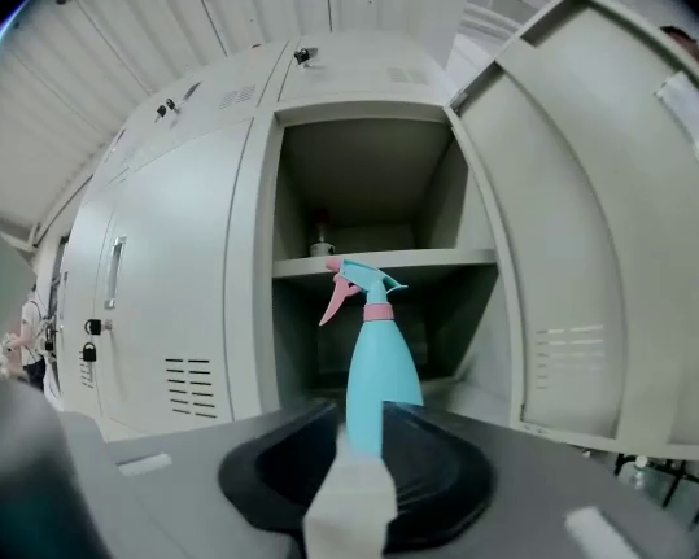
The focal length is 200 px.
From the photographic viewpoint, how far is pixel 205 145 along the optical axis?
0.718 ft

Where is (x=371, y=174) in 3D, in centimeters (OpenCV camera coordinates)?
(4.3, -21.7, 38.2)

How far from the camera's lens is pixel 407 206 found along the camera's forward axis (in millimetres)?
505

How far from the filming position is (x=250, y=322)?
6.36 inches

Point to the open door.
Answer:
(593, 227)

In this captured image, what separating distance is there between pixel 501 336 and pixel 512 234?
14.4 centimetres

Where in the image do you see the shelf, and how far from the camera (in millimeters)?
[444,261], 224 millimeters

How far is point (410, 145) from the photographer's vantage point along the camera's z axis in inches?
12.10

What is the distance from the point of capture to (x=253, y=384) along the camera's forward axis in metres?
0.149

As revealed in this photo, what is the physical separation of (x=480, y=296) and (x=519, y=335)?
0.446 feet

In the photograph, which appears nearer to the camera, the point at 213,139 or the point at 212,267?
the point at 212,267

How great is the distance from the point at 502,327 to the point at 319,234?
0.436m

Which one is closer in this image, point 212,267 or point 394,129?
point 212,267

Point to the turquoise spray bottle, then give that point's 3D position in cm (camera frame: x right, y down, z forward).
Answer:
[372, 357], at (2.1, 7.0, 16.8)

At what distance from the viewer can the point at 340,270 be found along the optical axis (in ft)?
0.669

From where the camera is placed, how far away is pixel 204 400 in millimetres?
145

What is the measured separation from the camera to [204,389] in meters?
0.148

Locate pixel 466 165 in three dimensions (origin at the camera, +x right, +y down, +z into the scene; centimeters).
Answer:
(18.8, -19.2, 27.3)

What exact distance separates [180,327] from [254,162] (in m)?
0.195
